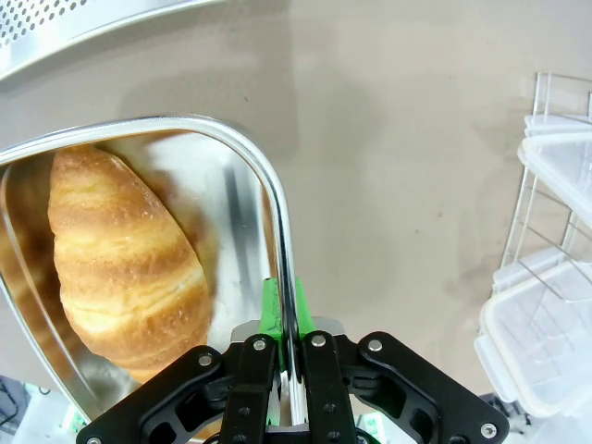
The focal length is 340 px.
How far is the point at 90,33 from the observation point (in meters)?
0.211

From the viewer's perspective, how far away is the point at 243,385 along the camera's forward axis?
8.5 cm

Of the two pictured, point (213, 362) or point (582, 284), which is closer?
point (213, 362)

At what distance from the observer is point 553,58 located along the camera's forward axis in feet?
0.739

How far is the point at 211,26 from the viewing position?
21.9 cm

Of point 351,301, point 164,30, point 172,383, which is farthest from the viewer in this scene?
point 351,301

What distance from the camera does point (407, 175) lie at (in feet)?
0.902

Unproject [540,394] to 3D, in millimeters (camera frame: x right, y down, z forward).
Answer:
(214, 145, 212)

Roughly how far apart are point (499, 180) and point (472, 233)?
0.192ft

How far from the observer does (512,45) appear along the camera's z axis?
0.735 ft

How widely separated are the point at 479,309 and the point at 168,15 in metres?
0.426

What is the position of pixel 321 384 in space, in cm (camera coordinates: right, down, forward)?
(0.7, 4.3, 8.6)

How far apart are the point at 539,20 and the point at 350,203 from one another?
0.264 meters

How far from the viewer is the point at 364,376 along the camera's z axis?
0.326 ft

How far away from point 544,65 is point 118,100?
386 mm

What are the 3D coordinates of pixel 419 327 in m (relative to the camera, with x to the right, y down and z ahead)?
(0.138, 0.110, 0.348)

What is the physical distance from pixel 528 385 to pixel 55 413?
855mm

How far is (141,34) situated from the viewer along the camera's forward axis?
0.712 ft

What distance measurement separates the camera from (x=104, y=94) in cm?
23.5

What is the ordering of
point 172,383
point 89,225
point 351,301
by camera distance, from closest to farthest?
point 172,383, point 89,225, point 351,301

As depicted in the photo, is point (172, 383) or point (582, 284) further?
point (582, 284)

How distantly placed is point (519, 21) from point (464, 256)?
23.9cm

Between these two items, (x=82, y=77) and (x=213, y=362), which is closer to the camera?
(x=213, y=362)
